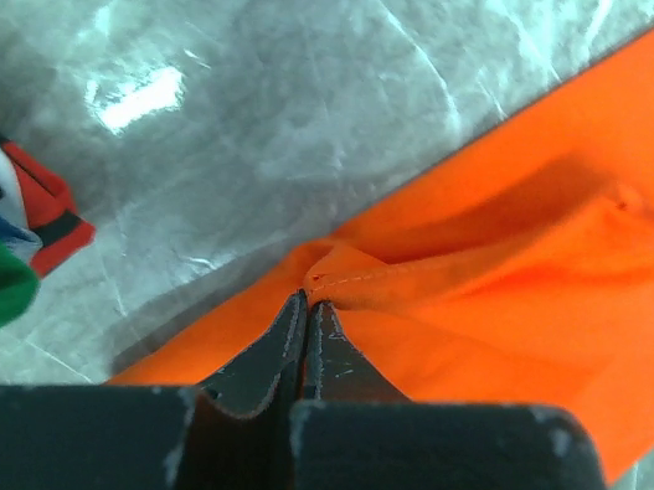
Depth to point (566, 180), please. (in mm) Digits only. 192
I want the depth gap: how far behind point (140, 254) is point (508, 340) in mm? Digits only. 29
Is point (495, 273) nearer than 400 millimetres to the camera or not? yes
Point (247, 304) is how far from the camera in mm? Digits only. 181
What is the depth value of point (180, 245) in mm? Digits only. 175
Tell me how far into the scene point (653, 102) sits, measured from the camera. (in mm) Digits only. 188
